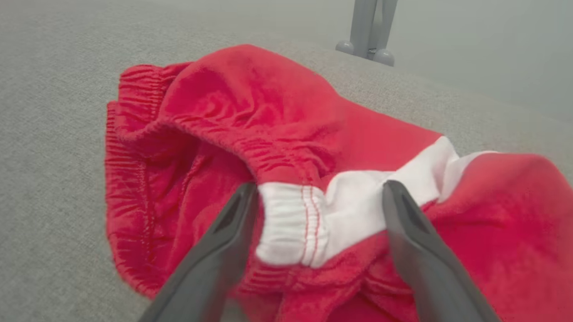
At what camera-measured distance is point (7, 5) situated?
365mm

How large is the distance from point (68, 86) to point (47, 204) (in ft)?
0.385

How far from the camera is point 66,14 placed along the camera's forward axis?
0.349 meters

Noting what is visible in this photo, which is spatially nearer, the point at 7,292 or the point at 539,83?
the point at 7,292

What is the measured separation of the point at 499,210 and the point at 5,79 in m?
0.346

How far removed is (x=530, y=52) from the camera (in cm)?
43.1

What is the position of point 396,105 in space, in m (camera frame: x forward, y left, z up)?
(0.255, -0.094, 0.047)

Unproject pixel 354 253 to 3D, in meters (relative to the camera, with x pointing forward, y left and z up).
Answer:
(0.100, -0.022, -0.030)

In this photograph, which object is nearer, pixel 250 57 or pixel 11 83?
pixel 250 57

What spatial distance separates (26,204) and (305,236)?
0.168 meters

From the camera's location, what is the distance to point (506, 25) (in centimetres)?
42.5

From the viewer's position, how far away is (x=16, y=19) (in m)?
0.339

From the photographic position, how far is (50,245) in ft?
0.534

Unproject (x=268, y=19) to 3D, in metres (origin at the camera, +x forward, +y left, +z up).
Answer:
(0.648, 0.038, 0.301)

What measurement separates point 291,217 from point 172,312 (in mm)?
41

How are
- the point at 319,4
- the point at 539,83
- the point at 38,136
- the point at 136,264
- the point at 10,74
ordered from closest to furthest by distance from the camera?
the point at 136,264 → the point at 38,136 → the point at 10,74 → the point at 539,83 → the point at 319,4

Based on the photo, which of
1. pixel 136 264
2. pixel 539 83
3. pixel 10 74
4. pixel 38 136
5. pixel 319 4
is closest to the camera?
pixel 136 264

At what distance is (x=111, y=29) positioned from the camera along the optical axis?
0.325 m

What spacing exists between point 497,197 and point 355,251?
54mm

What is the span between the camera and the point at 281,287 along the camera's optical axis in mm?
97

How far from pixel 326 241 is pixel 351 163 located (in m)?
0.037

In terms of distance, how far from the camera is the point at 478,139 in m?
0.229

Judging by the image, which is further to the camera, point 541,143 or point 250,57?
point 541,143
